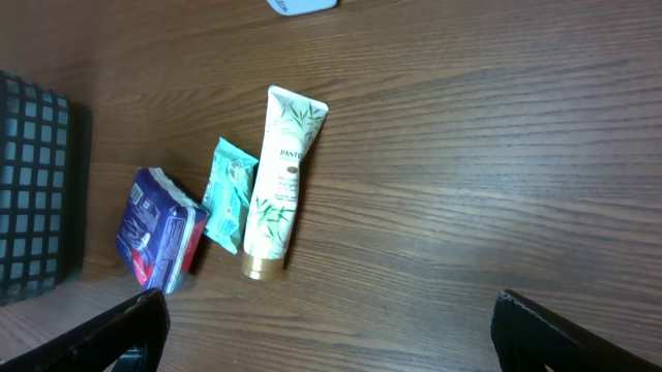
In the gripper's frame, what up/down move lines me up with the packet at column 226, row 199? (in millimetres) down by 123
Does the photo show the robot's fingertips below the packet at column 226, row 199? yes
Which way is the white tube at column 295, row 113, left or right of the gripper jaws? left
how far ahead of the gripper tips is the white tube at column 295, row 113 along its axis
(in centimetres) 29.4
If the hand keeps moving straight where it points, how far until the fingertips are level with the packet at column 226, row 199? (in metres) 0.307
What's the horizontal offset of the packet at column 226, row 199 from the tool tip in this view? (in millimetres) left by 131
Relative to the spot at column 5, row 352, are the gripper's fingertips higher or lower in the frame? higher
